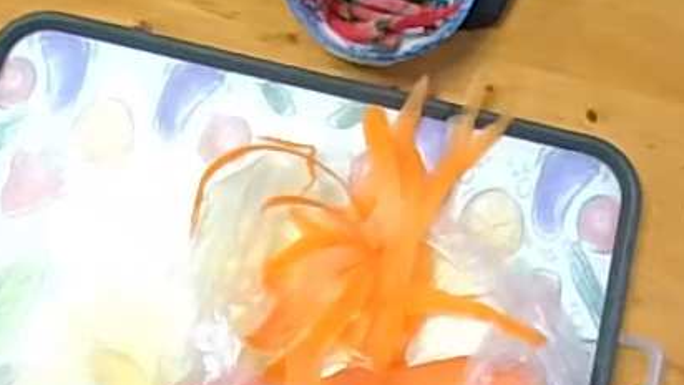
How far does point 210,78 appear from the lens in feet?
1.782

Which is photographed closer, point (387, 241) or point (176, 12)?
point (387, 241)

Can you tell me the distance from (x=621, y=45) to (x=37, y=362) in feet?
1.257

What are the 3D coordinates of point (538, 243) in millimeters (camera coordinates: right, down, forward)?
(110, 28, 523)

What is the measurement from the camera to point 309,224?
1.693 ft

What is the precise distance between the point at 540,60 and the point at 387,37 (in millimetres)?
97

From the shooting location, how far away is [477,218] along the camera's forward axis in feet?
1.730

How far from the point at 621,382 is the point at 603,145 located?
133 millimetres

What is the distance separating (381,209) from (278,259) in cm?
6.2

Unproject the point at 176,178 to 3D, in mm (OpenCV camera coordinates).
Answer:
(-94, -8, 533)

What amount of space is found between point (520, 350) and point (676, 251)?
0.134 metres

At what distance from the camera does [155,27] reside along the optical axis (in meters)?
0.569

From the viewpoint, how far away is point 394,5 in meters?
0.545

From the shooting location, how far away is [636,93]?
0.555 m

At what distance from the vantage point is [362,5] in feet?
1.787

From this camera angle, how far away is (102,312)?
1.687ft

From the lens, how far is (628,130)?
55.1 cm

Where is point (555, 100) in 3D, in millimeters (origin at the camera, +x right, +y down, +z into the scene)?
(129, -56, 557)
